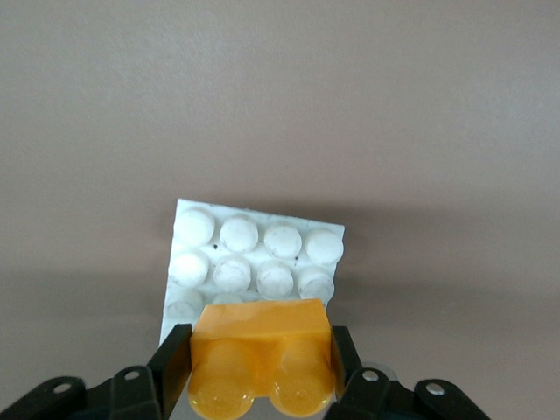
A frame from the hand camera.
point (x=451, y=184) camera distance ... 10.9 inches
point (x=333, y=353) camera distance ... 5.5 inches
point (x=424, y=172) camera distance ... 10.7 inches
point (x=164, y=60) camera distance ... 9.3 inches
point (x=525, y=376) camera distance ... 12.9 inches
